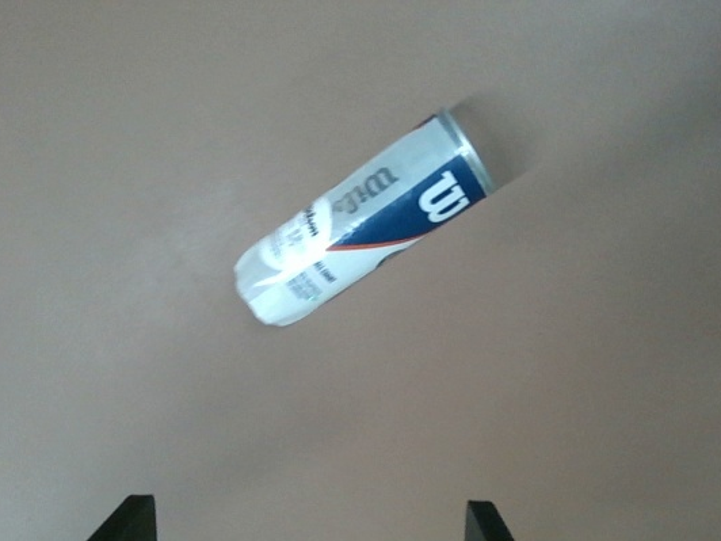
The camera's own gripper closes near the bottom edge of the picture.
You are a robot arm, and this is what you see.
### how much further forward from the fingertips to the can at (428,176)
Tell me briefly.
8.9 in or so.

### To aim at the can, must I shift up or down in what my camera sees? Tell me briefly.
Nudge it up.

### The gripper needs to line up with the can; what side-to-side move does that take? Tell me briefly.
For the can: 2.8 in right.

